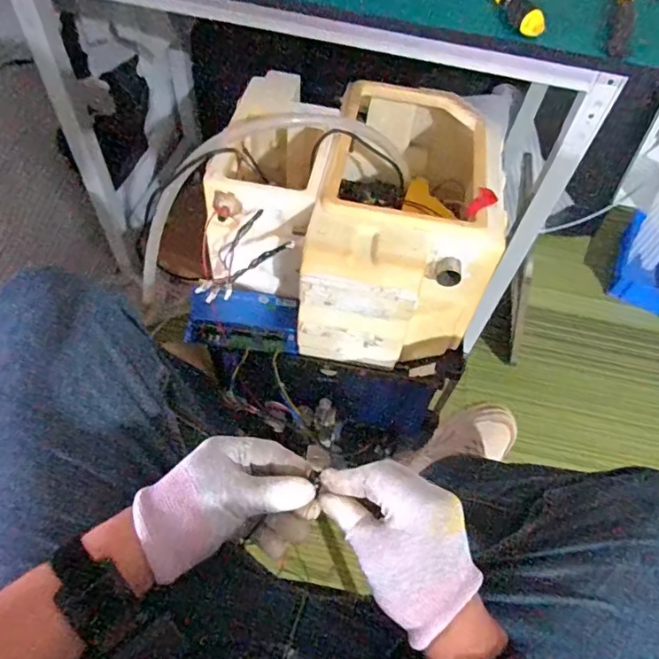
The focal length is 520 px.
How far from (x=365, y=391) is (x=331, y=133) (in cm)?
40.1

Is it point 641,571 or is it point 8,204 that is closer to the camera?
point 641,571

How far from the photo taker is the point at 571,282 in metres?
1.38

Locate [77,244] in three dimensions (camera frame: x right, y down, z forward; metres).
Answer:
(-0.536, -0.180, 1.126)

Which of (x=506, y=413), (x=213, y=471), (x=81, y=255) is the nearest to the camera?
(x=213, y=471)

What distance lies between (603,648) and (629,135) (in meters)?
1.33

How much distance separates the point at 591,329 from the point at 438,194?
646 mm

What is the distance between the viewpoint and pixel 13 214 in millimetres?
926

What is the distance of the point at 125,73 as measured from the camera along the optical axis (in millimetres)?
1274

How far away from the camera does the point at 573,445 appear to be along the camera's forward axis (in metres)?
1.13

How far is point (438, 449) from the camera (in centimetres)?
83.6

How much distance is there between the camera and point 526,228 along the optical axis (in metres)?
0.90

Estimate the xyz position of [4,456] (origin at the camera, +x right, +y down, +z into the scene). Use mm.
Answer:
(-237, 93, 385)

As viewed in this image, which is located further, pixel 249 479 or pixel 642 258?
pixel 642 258

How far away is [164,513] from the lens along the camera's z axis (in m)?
0.34

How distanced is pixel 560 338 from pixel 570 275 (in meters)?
0.19

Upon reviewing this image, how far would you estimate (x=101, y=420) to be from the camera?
41.7 centimetres

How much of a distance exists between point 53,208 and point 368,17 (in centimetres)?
67.7

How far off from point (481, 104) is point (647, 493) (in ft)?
3.50

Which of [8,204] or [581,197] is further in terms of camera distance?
[581,197]

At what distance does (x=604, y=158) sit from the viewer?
4.470ft

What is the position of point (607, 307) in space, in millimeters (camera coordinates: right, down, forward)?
(741, -57, 1386)

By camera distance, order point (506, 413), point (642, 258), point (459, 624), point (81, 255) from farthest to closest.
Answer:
point (642, 258) > point (81, 255) > point (506, 413) > point (459, 624)
